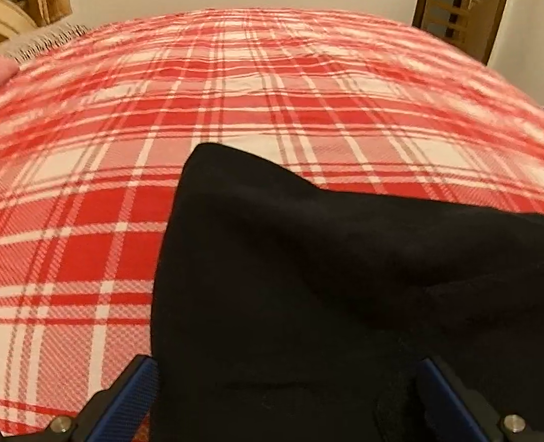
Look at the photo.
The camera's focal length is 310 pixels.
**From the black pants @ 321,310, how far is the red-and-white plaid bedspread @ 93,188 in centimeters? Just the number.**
17.3

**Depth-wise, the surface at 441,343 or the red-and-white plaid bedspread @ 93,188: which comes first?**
surface at 441,343

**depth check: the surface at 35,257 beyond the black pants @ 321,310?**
Yes

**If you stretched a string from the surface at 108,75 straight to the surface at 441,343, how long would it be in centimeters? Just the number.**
50.7

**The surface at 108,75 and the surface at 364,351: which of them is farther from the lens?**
surface at 108,75

